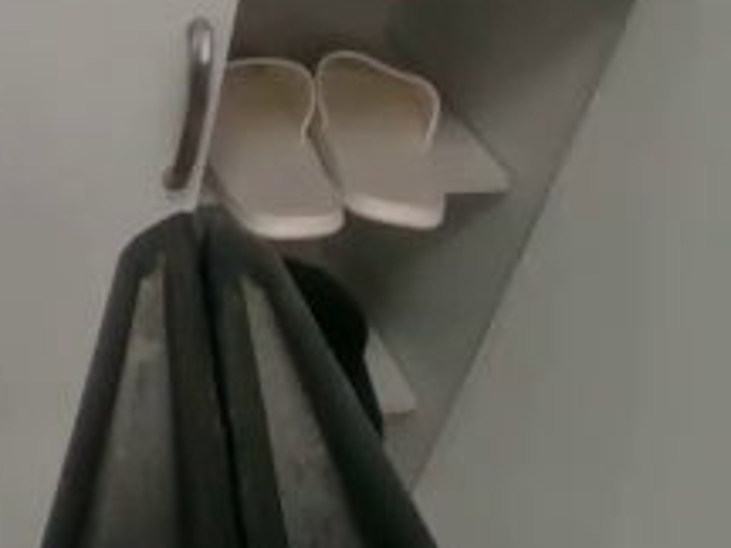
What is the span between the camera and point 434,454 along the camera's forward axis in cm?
78.3

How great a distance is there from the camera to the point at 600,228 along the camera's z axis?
63.8 centimetres

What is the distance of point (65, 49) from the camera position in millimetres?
428

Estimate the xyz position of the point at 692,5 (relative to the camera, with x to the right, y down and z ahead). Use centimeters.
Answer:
(14.4, -12.3, 56.0)

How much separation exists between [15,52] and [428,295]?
41.4 centimetres

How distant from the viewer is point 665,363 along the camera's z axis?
62.1cm

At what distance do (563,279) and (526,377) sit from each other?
7.2 centimetres

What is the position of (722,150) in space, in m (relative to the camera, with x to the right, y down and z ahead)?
(0.159, -0.057, 0.567)

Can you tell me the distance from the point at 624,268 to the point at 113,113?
300 mm

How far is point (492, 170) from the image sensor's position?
2.257 ft

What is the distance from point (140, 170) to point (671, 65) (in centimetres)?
26.2

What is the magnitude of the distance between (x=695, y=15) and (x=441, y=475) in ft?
1.158

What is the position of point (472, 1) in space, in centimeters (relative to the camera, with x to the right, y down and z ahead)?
(6.0, -16.7, 71.6)

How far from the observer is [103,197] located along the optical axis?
0.483 meters

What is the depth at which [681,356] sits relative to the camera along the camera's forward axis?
0.613 metres

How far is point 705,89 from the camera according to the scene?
56.6cm

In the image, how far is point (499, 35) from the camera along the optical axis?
69.1cm
